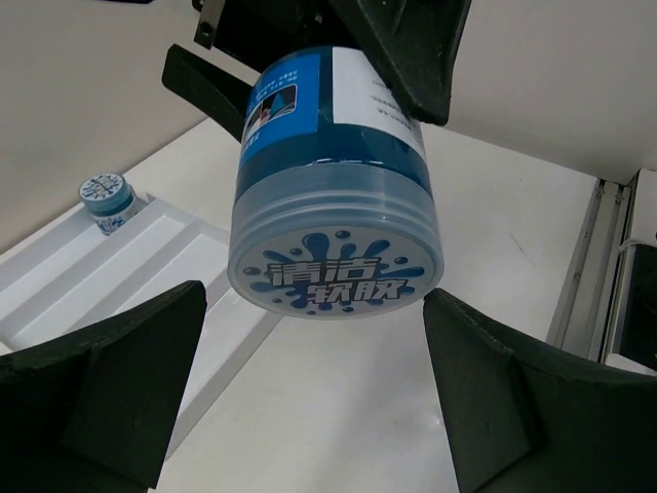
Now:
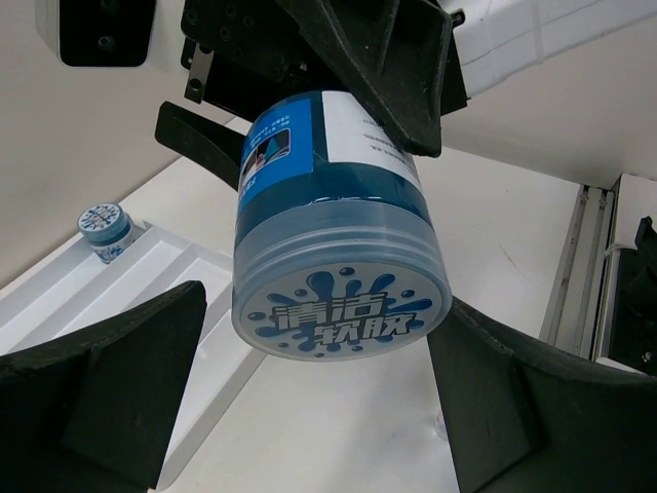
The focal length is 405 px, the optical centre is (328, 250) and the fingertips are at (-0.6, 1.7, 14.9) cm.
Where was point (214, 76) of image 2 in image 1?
[225, 21]
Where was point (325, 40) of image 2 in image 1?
out of view
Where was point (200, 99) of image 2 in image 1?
[210, 44]
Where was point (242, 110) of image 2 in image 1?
[252, 59]
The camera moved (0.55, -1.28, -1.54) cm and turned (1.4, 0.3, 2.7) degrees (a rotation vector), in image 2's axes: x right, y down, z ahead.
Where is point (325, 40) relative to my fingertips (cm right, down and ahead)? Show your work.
In image 1: out of view, so can't triangulate
Estimated depth ≈ 13.6 cm
Right of the camera = (x - centre x) * depth / focal length = (325 - 328) * 13.6 / 405 = -0.1 cm
Down from the camera = (y - centre y) * depth / focal length = (40 - 250) * 13.6 / 405 = -7.1 cm
Offset = (right, down, depth) - fingertips = (-0.1, -7.1, 13.6) - (-0.6, 1.7, 14.9) = (0.5, -8.8, -1.3) cm
Would closing now pinch that exact spot? no
